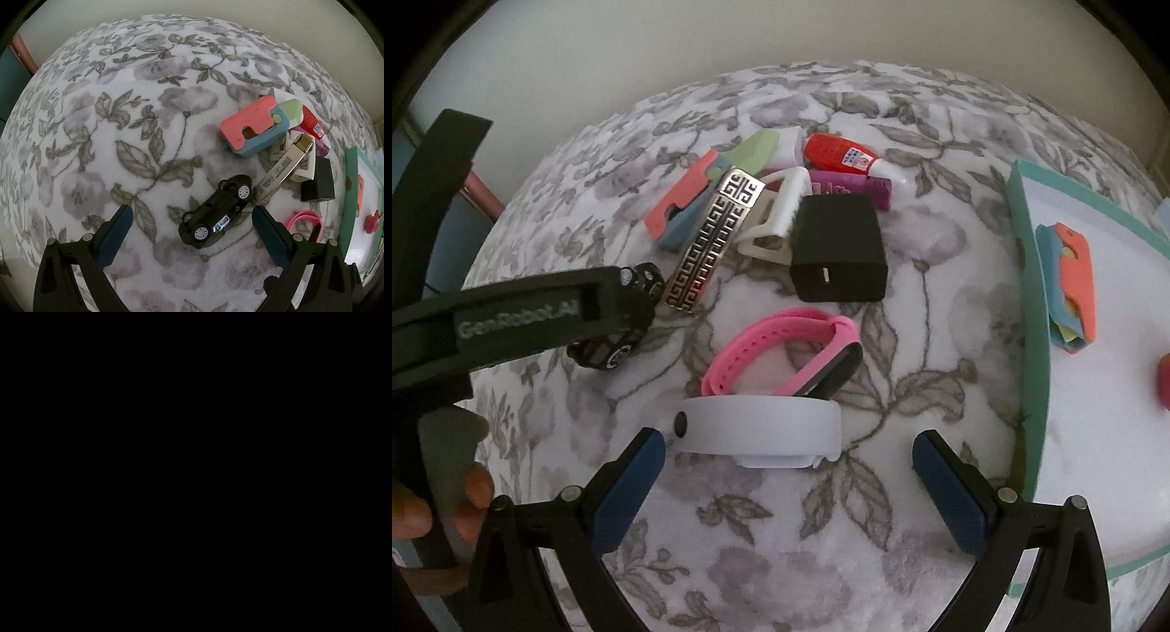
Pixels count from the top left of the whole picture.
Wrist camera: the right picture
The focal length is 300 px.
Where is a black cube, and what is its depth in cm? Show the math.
Pixel: (840, 253)
Edge pixels: (791, 248), (884, 248)
Size in pixels = 884 − 791 = 93 px
Physical size ≈ 4.0 cm
Distance = focal length × physical size ÷ size in pixels = 300 × 4.0 ÷ 93 = 12.9 cm
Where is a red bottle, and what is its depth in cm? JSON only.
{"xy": [840, 154], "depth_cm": 16.3}
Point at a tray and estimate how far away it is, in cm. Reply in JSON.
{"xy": [1029, 316], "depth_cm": 10.9}
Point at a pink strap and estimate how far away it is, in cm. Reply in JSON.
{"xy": [781, 350], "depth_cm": 14.3}
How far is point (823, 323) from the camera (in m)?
0.125
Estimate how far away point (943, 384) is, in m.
0.121
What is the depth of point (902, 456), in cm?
11.5
